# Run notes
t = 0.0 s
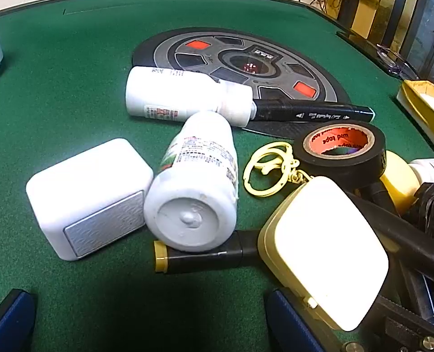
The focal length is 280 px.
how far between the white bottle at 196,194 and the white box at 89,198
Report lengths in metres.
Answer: 0.037 meters.
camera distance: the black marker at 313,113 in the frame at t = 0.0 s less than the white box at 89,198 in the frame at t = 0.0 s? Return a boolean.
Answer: False
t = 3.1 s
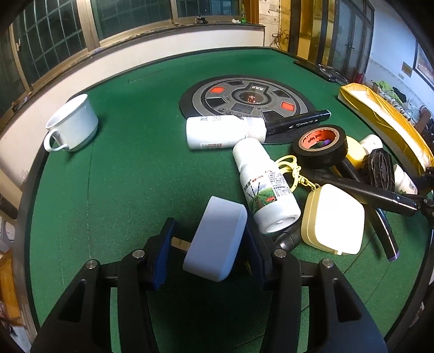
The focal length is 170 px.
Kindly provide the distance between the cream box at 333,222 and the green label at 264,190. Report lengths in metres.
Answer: 0.056 meters.
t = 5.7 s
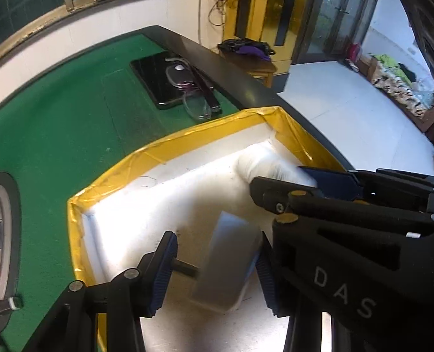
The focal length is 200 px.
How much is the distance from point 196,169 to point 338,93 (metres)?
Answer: 2.414 meters.
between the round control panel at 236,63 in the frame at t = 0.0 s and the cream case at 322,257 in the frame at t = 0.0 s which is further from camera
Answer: The round control panel.
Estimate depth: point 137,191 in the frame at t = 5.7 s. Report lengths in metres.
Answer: 0.138 meters.
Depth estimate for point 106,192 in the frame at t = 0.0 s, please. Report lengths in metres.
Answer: 0.092 meters.
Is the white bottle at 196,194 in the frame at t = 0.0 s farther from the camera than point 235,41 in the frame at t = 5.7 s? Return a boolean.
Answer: False
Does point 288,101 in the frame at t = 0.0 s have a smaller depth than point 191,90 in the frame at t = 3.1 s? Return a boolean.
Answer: True
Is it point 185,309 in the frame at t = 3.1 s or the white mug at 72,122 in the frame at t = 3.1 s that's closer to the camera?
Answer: Point 185,309 in the frame at t = 3.1 s.
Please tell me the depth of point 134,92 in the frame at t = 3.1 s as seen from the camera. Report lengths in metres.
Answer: 0.297 meters.
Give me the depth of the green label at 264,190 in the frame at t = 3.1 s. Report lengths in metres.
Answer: 0.107 meters.
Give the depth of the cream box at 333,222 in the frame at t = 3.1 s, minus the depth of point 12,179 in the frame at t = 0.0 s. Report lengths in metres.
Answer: -0.039 meters.
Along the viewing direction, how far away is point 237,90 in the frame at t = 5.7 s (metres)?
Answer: 0.241 meters.
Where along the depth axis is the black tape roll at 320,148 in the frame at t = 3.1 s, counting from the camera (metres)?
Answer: 0.132 meters.
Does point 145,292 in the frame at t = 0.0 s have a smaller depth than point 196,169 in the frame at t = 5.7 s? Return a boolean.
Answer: True
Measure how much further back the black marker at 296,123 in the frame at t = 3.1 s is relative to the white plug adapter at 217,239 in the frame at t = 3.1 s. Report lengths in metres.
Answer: 0.101 meters.
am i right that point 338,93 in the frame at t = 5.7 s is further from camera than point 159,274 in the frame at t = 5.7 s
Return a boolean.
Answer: True
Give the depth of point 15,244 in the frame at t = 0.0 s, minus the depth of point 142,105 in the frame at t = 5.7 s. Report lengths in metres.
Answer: -0.120 meters.
